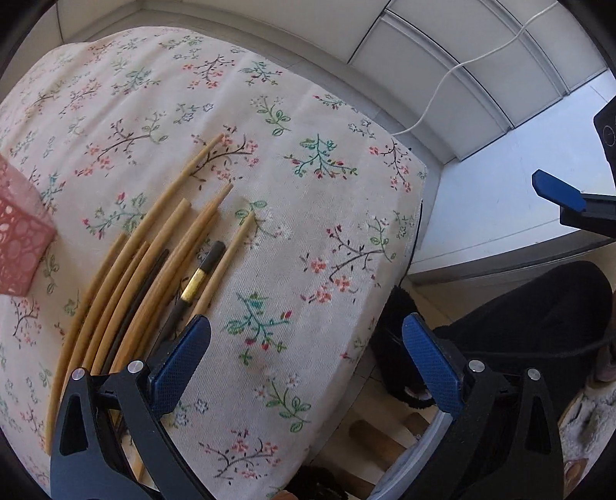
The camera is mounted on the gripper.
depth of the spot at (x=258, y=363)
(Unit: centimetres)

12.9 cm

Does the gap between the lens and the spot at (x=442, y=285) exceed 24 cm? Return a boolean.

True

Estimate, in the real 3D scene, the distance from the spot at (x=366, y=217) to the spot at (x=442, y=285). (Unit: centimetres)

36.2 cm

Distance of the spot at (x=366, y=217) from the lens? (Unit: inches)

6.9 in

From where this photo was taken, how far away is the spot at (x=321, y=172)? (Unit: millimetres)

171 mm

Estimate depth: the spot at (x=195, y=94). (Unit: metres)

0.152 m

